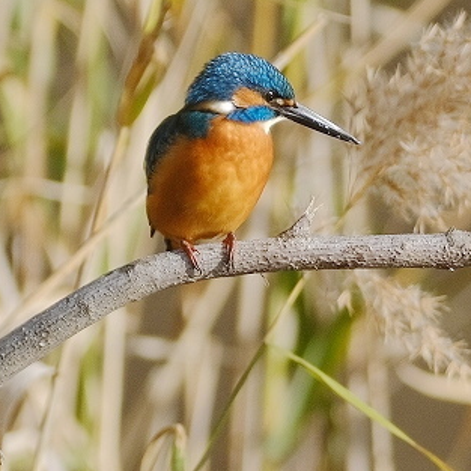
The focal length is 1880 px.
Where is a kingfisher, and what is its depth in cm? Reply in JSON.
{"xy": [220, 151], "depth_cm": 81.2}
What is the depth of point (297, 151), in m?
1.07
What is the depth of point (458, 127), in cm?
69.6
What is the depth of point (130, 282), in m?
0.64
